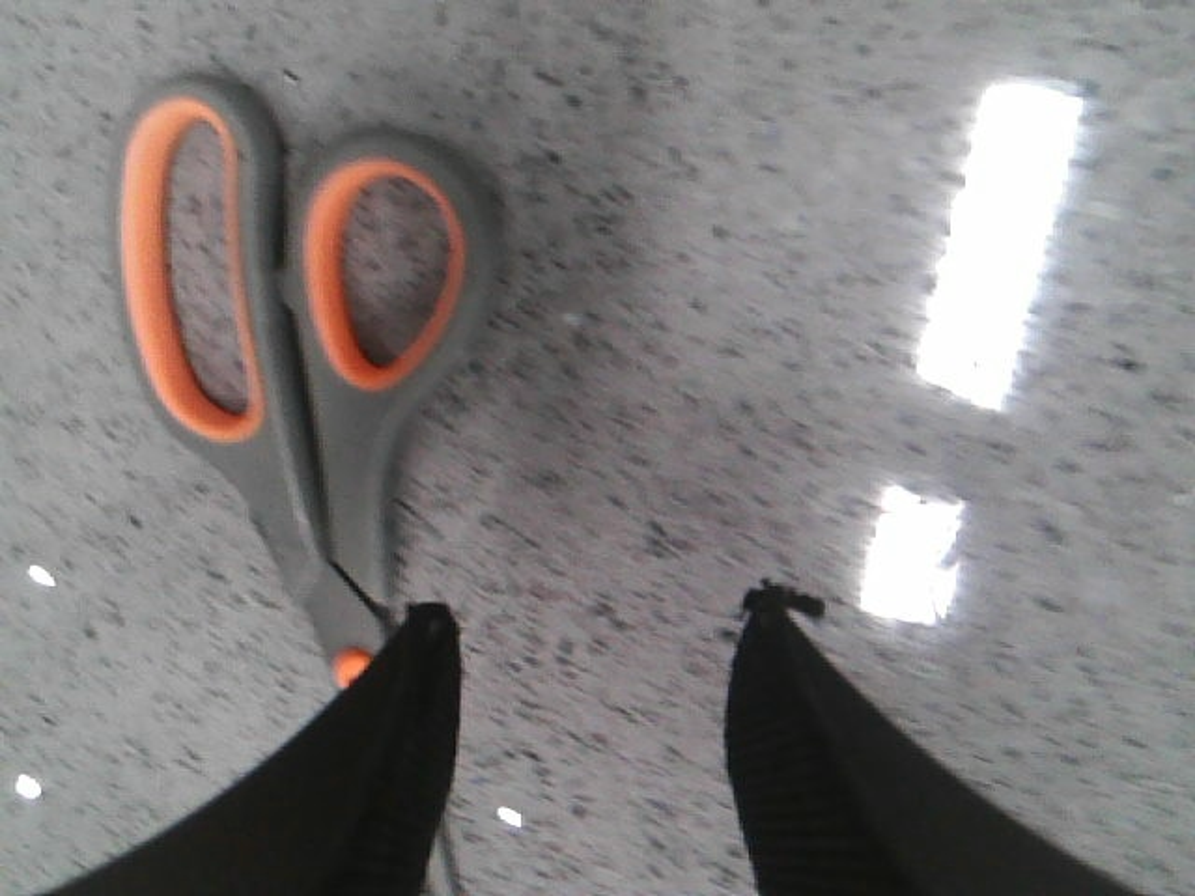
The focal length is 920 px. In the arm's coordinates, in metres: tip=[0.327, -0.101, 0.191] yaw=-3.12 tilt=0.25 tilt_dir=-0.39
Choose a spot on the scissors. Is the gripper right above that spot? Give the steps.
Scissors: at (309, 448)
Where the gripper would land: (669, 494)
Gap right in the picture: about -0.073 m
Gap up in the picture: about 0.004 m
Picture right, in the arm's axes = (cos(yaw), sin(yaw)) = (cos(-3.12), sin(-3.12)) = (-1.000, -0.022)
Picture up, in the arm's axes = (-sin(yaw), cos(yaw)) = (0.022, -1.000)
Move = gap right * picture right + gap up * picture up = -0.073 * (-1.000, -0.022) + 0.004 * (0.022, -1.000) = (0.073, -0.002) m
Goal = tip + move = (0.327, -0.101) + (0.073, -0.002) = (0.400, -0.103) m
Distance to move = sqrt(0.073^2 + (-0.002)^2) = 0.073 m
Lined up (within 0.02 m)? 0.073 >= 0.02, so no
